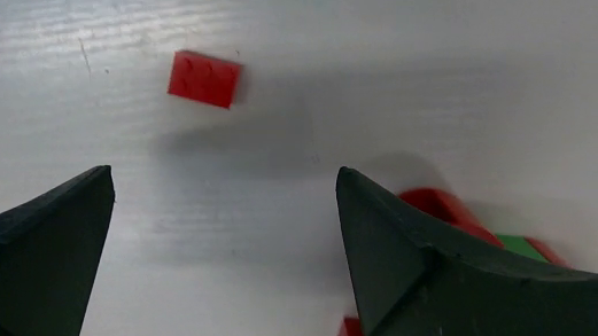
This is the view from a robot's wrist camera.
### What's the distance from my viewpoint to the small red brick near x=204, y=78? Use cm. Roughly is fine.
16 cm.

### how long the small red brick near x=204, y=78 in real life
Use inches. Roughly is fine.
1 in.

